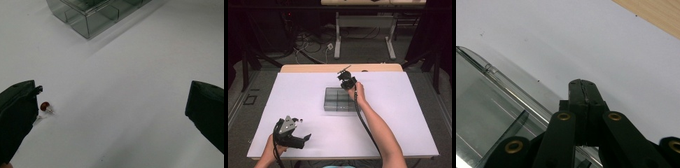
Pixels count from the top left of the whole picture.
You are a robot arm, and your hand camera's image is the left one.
**Is pixel <48, 122> set back farther from the camera than pixel <185, 55>?**
No

**What's the z-distance of the small red-headed pin at pixel <46, 107> from the camera? I need it in centimeters.**
16.9

**What's the camera depth reading for pixel <55, 120>? I need it in centimeters.**
16.8

**Which of pixel <8, 84> or pixel <164, 47> is the shorter distance from the camera?**
pixel <8, 84>

**dist the small red-headed pin at pixel <46, 107> to pixel <185, 55>? I need it in centimeters.**
19.4

**Estimate how far from the lens pixel <131, 63> is. I need it in centimeters.**
21.1

**How far away from the viewer does pixel <30, 71> sit? I need it in centimeters.**
20.6

